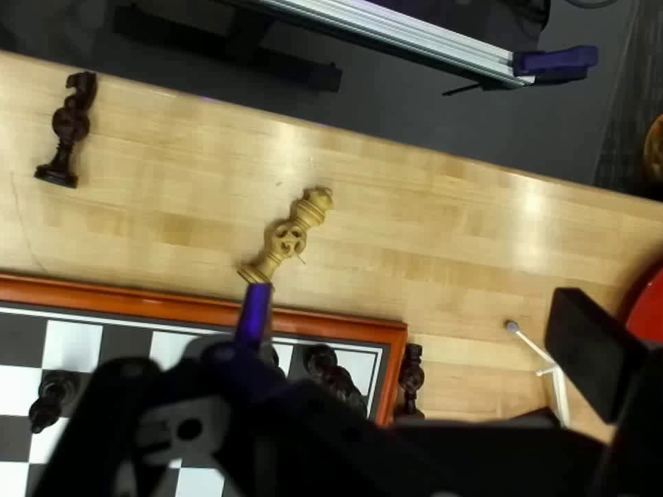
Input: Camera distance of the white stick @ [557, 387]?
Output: ~0.525 meters
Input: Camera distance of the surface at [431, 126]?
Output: ~1.283 meters
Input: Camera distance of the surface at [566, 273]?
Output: ~0.526 meters
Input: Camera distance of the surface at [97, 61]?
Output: ~1.050 meters
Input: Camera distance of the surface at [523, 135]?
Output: ~1.354 meters
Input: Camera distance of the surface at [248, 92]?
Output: ~1.144 meters
